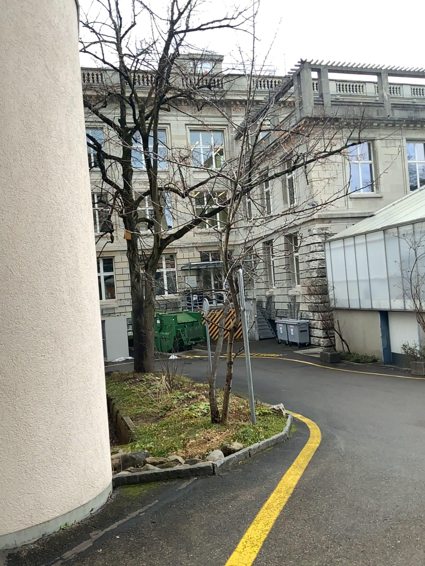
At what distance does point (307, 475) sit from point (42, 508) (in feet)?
7.42

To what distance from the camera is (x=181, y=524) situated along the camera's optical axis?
342cm

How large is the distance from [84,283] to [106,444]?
1.37 meters

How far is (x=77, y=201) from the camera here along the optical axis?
389cm

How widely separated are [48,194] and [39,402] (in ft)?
5.01

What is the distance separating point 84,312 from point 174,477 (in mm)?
1845

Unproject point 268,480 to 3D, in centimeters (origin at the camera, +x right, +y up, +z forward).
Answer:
(50, -182, 422)

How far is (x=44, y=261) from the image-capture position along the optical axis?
11.4 ft

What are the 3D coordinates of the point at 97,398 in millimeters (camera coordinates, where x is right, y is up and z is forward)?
(-949, -1008, 3916)

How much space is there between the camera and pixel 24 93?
343 centimetres

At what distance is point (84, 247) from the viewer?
4012 mm

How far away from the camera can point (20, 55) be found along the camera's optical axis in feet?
11.2

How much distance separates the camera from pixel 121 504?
12.5 ft

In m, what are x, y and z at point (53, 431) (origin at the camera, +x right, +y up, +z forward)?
(-1.15, -1.12, 3.42)

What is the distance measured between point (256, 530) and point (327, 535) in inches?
18.6

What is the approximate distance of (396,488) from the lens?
3857mm

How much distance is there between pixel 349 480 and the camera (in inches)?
161
